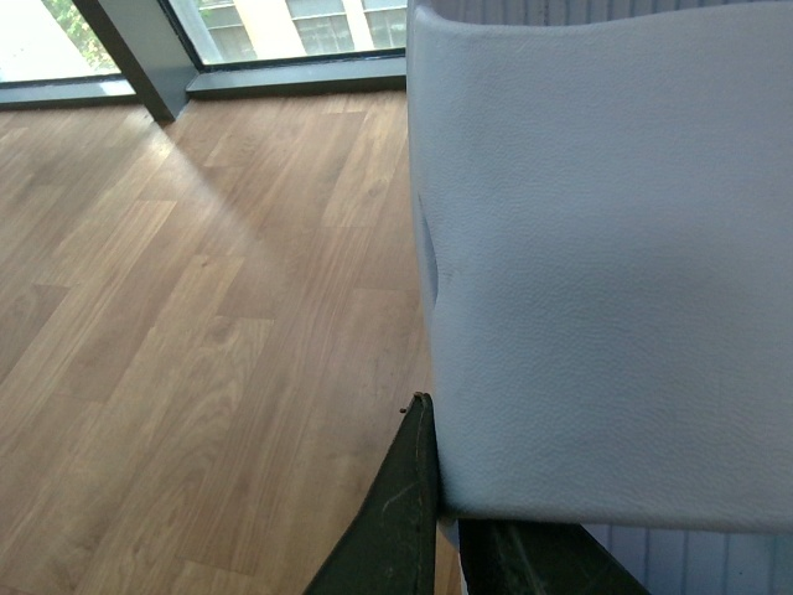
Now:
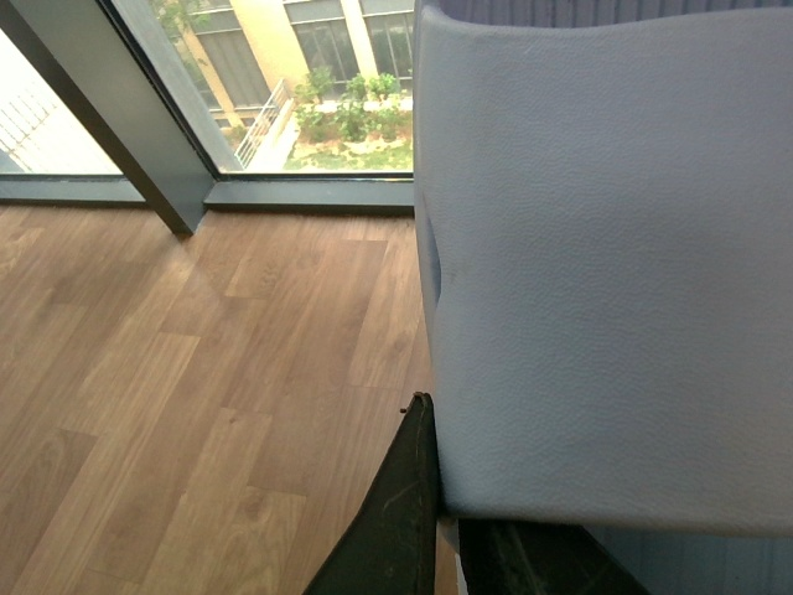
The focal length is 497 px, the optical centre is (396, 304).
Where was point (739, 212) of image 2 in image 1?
moved
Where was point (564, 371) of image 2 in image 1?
moved
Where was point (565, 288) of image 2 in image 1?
moved
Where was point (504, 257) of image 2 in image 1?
moved
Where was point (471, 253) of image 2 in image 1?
moved
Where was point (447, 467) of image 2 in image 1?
on the gripper
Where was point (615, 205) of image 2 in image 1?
moved
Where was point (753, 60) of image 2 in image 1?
moved
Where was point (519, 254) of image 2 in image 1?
moved
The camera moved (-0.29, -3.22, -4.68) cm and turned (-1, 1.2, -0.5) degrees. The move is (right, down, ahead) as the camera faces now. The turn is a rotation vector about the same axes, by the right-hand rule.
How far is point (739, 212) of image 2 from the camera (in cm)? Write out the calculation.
Same point in image 1: it moved, so can't triangulate
Depth by eye: about 6.3 cm
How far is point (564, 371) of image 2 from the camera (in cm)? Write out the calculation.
Same point in image 1: it moved, so can't triangulate
Depth by eye: about 6.5 cm
